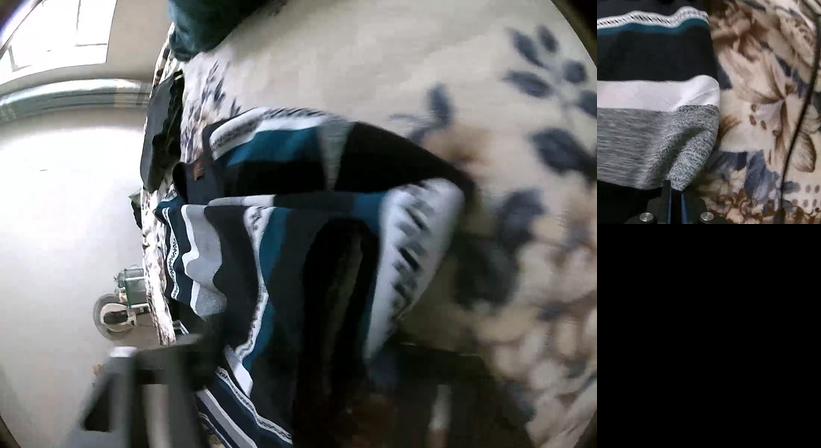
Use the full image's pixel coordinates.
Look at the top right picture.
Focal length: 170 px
Depth of the spot at 674,49 minus depth of the spot at 607,148? Measure in mm.
Answer: 35
Depth of the spot at 659,72 minus depth of the spot at 617,133? Measure in mm.
Answer: 21
For the log: distance between the striped sweater located at 598,109 and the spot at 674,49? Measure in mm.
Answer: 94
